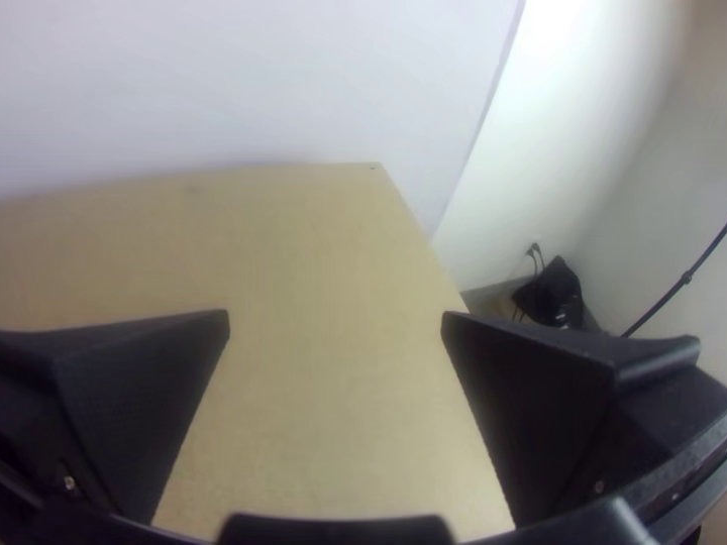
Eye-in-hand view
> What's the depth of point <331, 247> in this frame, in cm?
Point <331, 247> sits about 43.0 centimetres away.
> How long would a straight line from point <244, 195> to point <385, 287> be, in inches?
Around 9.3 inches, point to point.
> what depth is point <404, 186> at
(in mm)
It's 812 millimetres away.
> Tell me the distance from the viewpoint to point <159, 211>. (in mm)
That's 410 millimetres.
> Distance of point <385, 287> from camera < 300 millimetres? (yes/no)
no
